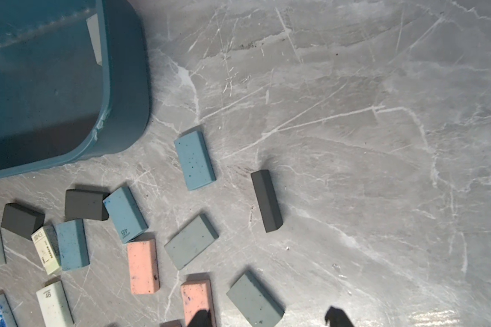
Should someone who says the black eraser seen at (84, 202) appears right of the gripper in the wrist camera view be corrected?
Yes.

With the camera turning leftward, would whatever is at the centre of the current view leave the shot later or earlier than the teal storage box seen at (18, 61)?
Earlier.

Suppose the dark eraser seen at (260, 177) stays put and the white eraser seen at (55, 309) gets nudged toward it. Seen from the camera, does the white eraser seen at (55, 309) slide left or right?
Right.

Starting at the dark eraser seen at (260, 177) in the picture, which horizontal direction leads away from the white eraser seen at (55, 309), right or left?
Right.

